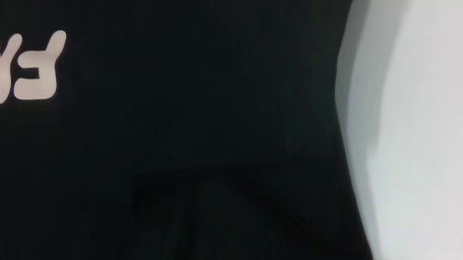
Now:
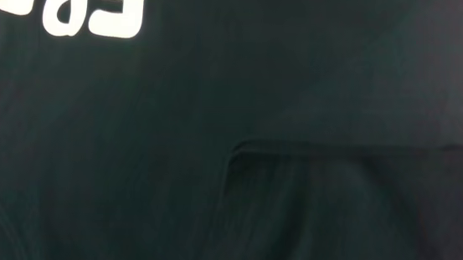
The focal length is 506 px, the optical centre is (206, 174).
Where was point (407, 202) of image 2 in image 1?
[270, 203]
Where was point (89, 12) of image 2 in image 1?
[13, 82]
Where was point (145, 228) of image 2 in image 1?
[72, 258]
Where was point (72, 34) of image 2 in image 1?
[1, 102]
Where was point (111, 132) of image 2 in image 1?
[39, 180]
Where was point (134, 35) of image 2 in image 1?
[52, 96]
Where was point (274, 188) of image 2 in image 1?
[170, 207]
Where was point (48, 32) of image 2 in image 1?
out of view
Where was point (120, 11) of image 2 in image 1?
[38, 77]
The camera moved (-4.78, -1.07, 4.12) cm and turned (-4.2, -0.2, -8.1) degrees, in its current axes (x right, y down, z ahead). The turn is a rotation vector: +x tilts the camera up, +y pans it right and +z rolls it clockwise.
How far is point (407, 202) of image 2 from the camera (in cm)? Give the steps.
In image 1: (270, 203)
Lens distortion: small
Without the rotation = (270, 203) rotated by (4.2, 0.2, 8.1) degrees = (270, 175)
Shift in x = 270 - 407 = -137 px
Pixels from centre = 270 - 206 = 64 px
Depth = (focal length · move right - pixels from centre · move ahead) / shift = (506 · (-4.78) - 64 · 4.12) / (-137) = (-2418.68 - 263.68) / (-137) = -2682.36 / (-137) = 19.6 cm
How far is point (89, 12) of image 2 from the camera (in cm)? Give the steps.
In image 1: (13, 82)
Lens distortion: small
Without the rotation = (13, 82) rotated by (4.2, 0.2, 8.1) degrees = (29, 17)
Shift in x = 29 - 89 = -60 px
Pixels from centre = 29 - 206 = -177 px
Depth = (focal length · move right - pixels from centre · move ahead) / shift = (506 · (-4.78) - (-177) · 4.12) / (-60) = (-2418.68 - (-729.24)) / (-60) = -1689.44 / (-60) = 28.2 cm
